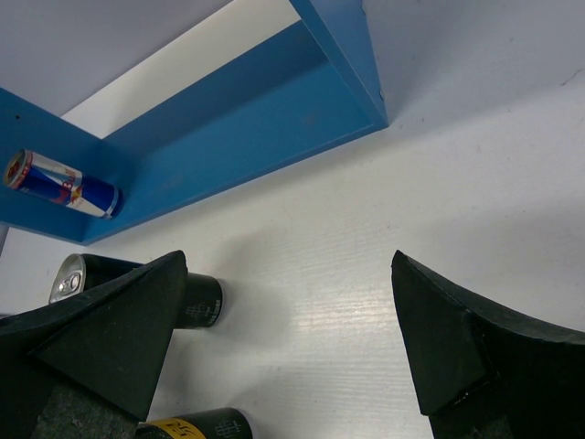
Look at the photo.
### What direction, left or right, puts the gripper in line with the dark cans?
left

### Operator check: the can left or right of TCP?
left

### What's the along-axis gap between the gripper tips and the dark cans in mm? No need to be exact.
81 mm

